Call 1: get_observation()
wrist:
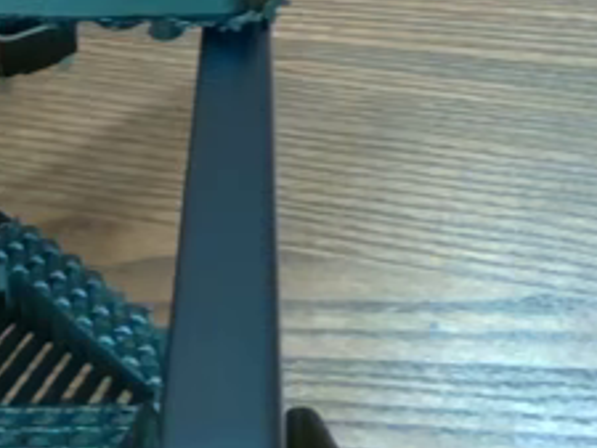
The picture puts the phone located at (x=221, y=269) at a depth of 3 inches.
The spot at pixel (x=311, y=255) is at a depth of 13 inches.
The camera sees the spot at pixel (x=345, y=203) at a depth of 13 inches.
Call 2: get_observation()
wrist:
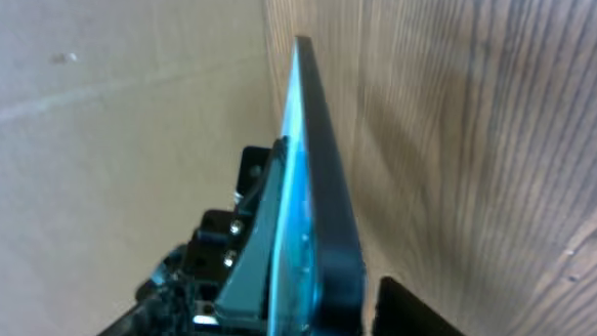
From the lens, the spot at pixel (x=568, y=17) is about 8 inches away.
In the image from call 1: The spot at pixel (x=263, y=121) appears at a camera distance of 3 inches.
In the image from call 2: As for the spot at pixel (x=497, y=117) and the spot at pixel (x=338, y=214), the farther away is the spot at pixel (x=497, y=117).
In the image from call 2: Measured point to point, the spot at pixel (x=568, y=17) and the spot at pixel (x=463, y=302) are 11 inches apart.
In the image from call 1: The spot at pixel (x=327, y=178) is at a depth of 13 inches.
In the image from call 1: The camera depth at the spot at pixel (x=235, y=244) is 3 inches.
